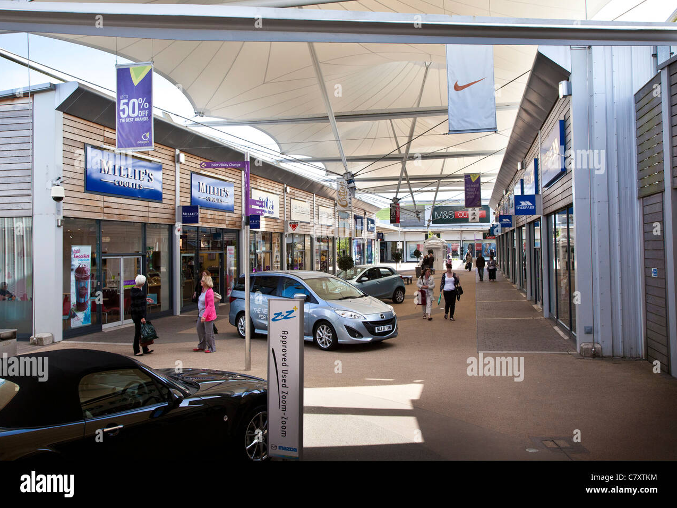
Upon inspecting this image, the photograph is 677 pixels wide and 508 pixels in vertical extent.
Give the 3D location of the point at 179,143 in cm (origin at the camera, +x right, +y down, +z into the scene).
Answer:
(-541, -377, 1618)

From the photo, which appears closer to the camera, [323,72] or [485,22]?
[485,22]

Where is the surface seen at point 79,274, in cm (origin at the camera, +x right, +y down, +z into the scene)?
(-658, 53, 1208)

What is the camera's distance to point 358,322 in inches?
381

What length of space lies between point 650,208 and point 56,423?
876cm

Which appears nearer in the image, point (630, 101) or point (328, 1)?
point (630, 101)

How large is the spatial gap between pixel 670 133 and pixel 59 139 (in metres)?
12.4

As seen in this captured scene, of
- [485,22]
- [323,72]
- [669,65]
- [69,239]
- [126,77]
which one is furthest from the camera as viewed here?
[323,72]

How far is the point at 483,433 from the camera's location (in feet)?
17.5

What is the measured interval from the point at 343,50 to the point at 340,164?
2730 cm

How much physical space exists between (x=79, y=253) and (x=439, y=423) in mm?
10312

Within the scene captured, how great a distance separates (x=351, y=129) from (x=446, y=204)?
1888 inches

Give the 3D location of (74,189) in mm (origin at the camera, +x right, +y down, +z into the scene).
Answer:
(-6575, -1594, 11833)

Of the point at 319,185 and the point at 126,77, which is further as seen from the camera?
the point at 319,185

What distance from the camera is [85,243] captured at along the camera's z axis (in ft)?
40.6

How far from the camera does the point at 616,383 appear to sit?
7.08 m

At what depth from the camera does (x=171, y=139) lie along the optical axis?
1568 centimetres

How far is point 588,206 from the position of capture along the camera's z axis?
8841mm

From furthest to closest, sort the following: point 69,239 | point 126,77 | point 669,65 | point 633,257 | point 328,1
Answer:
point 328,1
point 69,239
point 126,77
point 633,257
point 669,65

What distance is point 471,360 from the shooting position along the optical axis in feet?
29.1

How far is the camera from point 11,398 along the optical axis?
126 inches

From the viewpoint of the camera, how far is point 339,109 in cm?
2673

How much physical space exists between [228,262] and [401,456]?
16.5m
